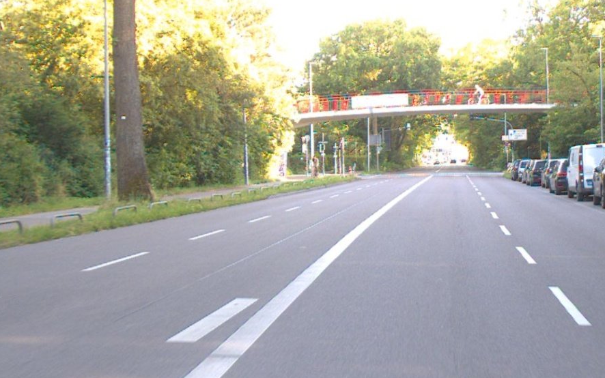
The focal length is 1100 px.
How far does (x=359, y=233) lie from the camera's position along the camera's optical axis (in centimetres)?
2192

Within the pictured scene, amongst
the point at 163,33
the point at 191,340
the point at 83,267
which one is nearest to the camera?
the point at 191,340

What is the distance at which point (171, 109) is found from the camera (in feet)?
170

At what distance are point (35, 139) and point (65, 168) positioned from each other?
157cm

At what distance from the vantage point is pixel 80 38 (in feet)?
143

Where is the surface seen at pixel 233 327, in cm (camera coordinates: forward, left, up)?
(1003, 61, -118)

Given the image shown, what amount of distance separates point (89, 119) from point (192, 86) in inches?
207

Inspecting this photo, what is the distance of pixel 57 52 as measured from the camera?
4225 centimetres

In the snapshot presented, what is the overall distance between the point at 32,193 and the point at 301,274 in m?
23.5

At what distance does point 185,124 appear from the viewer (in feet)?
163

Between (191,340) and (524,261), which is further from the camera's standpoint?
(524,261)

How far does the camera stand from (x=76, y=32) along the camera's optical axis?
139 ft

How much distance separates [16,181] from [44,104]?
599 centimetres

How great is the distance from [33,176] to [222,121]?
16.1 meters

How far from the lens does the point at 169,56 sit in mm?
46335

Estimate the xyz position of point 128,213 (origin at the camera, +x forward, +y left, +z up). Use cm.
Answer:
(2855, 433, -57)

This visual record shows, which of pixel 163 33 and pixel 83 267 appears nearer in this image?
pixel 83 267

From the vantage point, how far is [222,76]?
160 ft

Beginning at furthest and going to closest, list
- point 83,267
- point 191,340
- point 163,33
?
1. point 163,33
2. point 83,267
3. point 191,340

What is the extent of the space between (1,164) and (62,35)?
35.7 ft

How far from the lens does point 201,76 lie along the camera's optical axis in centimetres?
5227

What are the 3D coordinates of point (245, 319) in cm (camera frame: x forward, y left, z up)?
(1057, 53, -117)
